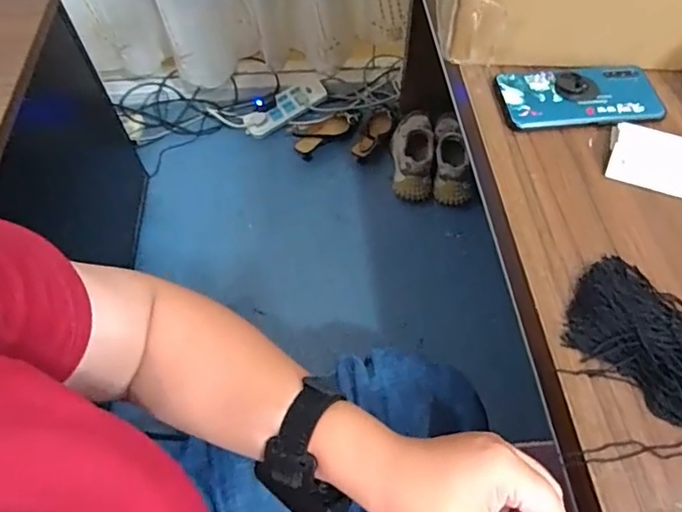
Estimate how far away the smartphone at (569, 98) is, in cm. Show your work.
Edge pixels: (501, 102), (656, 91)
Real span across the line of sight ≈ 15.5 cm
Apparent span = sqrt((656 - 501)^2 + (102 - 91)^2) = 155 px
Focal length ≈ 540 px
Distance from the camera = focal length * real span / apparent span = 540 * 15.5 / 155 = 54.0 cm
